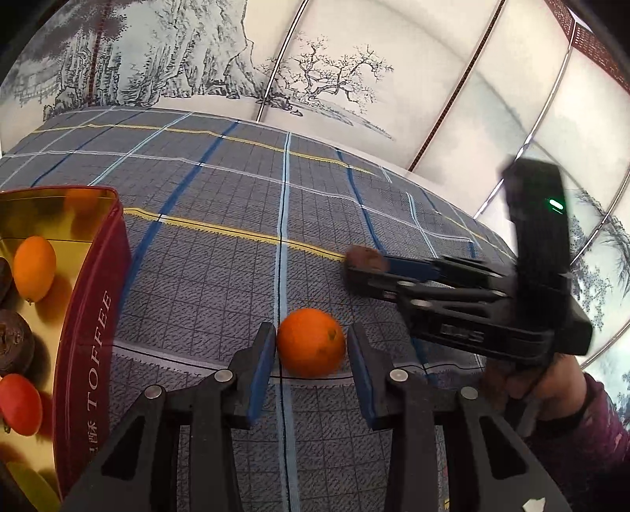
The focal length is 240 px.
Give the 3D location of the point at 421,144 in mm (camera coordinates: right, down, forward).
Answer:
(338, -387, 637)

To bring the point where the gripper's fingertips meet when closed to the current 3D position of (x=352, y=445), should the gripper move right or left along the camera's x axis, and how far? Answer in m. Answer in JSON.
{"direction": "right", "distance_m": 0.022}

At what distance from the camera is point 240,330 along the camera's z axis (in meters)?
0.13

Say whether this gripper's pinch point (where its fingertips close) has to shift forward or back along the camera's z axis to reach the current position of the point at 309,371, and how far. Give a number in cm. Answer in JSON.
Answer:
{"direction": "back", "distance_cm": 2.2}

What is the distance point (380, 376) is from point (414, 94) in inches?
28.66

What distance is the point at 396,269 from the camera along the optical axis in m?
0.20

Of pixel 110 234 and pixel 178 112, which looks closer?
pixel 110 234

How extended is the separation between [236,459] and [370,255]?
168 millimetres

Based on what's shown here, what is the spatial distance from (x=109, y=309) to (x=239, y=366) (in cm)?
8.0

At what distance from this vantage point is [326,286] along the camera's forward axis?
182 mm

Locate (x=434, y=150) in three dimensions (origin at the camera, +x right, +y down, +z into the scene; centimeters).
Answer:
(39.2, -38.2, 65.2)

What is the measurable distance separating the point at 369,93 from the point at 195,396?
0.70 m

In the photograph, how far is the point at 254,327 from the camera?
138 mm

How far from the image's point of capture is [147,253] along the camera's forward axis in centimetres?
14.0

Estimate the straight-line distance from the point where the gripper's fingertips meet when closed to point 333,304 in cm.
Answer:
4.5

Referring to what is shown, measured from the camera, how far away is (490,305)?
107 millimetres

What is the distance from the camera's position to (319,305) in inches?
6.57

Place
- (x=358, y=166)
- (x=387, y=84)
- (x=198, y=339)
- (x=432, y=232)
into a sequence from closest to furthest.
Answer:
(x=198, y=339) → (x=432, y=232) → (x=358, y=166) → (x=387, y=84)

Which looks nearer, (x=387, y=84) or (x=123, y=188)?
(x=123, y=188)

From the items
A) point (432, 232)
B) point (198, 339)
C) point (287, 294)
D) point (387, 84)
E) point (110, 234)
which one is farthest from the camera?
point (387, 84)

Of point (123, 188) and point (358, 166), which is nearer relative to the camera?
point (123, 188)

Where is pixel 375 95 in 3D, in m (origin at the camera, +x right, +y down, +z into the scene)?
(0.167, -0.462, 0.516)

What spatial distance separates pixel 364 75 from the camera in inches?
18.51

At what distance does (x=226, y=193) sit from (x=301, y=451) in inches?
8.57

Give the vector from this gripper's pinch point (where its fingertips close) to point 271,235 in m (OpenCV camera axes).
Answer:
(-0.034, -0.062, 0.068)

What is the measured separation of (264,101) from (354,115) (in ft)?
0.80

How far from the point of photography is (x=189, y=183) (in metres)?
0.21
